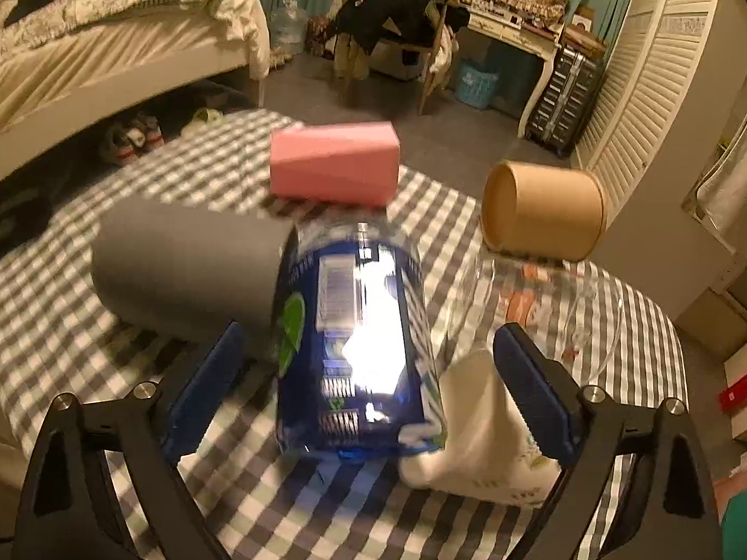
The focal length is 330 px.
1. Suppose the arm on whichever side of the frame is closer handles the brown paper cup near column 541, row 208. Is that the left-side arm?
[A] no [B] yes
[A] no
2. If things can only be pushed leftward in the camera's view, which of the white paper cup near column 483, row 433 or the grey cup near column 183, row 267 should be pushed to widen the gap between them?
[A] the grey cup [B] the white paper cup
[A] the grey cup
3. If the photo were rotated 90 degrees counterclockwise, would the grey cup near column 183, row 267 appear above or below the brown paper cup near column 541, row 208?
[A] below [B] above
[A] below
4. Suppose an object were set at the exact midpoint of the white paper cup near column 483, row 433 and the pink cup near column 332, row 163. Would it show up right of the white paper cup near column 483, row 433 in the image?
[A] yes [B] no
[B] no
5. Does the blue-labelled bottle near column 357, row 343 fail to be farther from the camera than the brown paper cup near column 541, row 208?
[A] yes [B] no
[A] yes
